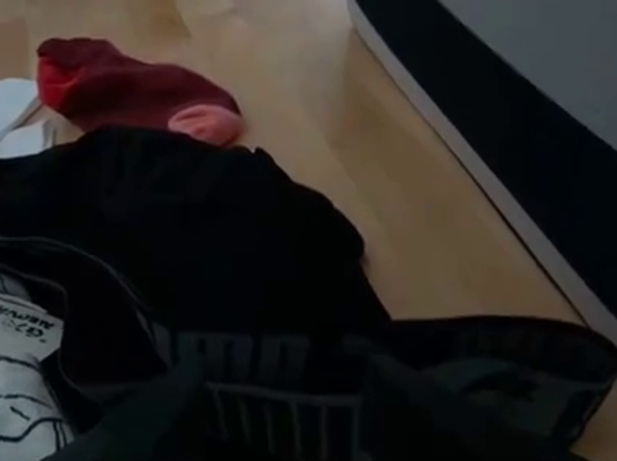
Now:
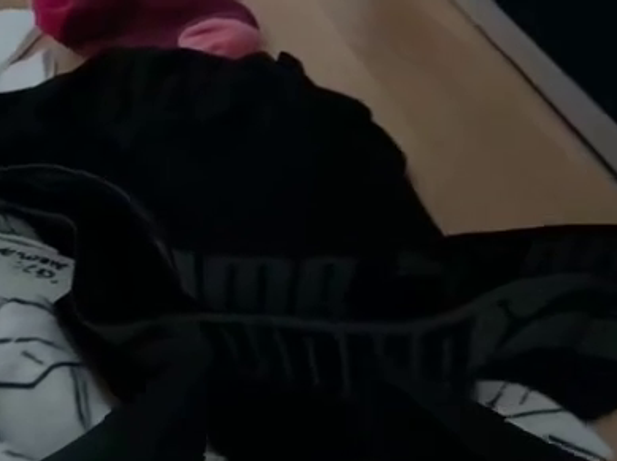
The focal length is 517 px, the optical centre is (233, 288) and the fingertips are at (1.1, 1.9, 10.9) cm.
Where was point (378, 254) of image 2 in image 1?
[327, 338]
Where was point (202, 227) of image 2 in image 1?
[178, 304]
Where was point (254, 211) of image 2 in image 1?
[225, 292]
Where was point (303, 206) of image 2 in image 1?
[268, 290]
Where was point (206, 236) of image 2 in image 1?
[183, 309]
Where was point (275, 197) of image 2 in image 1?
[244, 280]
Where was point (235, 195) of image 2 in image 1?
[209, 276]
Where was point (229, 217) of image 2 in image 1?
[202, 296]
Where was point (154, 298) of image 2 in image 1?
[133, 365]
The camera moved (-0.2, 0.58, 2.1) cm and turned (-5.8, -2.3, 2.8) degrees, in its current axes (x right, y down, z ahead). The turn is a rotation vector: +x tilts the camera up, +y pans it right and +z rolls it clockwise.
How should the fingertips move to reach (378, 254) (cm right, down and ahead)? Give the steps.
Match in image 1: (327, 338)
Lens distortion: small
Corrected for the turn = (327, 338) rotated by (5.8, 2.3, -2.8) degrees = (349, 281)
Parallax in x = 349 − 378 = -29 px
Pixels from centre = 349 − 233 = 116 px
Depth = (focal length × move right − pixels from centre × move ahead) ÷ parallax = (517 × (-0.2) − 116 × 2.1) ÷ (-29) = (-103.4 − 243.6) ÷ (-29) = -347 ÷ (-29) = 12.0 cm
Right of the camera = (x − centre x) × depth ÷ focal length = (378 − 233) × 12.0 ÷ 517 = 3.4 cm
Down from the camera = (y − centre y) × depth ÷ focal length = (254 − 288) × 12.0 ÷ 517 = -0.8 cm
Offset = (right, down, depth) − fingertips = (3.4, -0.8, 12.0) − (1.1, 1.9, 10.9) = (2.3, -2.7, 1.1) cm
Between the fingers? no
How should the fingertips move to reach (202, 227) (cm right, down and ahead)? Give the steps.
Match in image 1: (178, 304)
Lens distortion: small
Corrected for the turn = (178, 304) rotated by (5.8, 2.3, -2.8) degrees = (198, 254)
Parallax in y = 254 − 227 = 27 px
Pixels from centre = 254 − 288 = -34 px
Depth = (focal length × move down − pixels from centre × move ahead) ÷ parallax = (517 × 0.58 − (-34) × 2.1) ÷ 27 = (299.86 − (-71.4)) ÷ 27 = 371.26 ÷ 27 = 13.8 cm
Right of the camera = (x − centre x) × depth ÷ focal length = (202 − 233) × 13.8 ÷ 517 = -0.8 cm
Down from the camera = (y − centre y) × depth ÷ focal length = (227 − 288) × 13.8 ÷ 517 = -1.6 cm
Offset = (right, down, depth) − fingertips = (-0.8, -1.6, 13.8) − (1.1, 1.9, 10.9) = (-1.9, -3.5, 2.9) cm
Between the fingers? no
